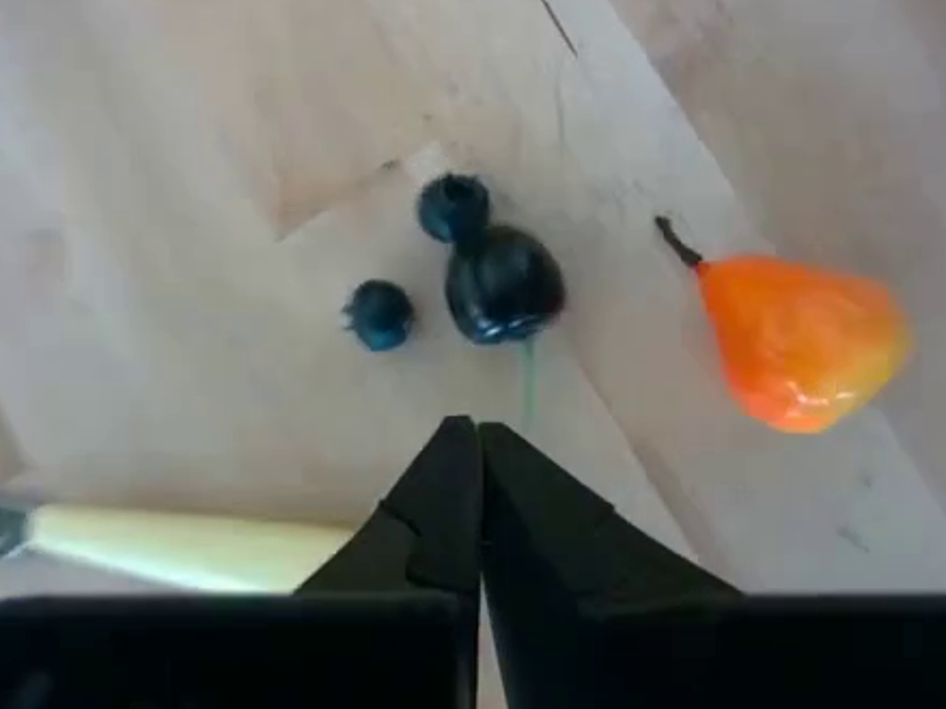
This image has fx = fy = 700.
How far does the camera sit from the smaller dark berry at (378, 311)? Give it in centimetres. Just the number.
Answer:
15.1
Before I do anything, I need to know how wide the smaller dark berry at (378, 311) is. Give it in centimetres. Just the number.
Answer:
1.5
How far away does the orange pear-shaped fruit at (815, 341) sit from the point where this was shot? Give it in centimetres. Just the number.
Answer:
11.8
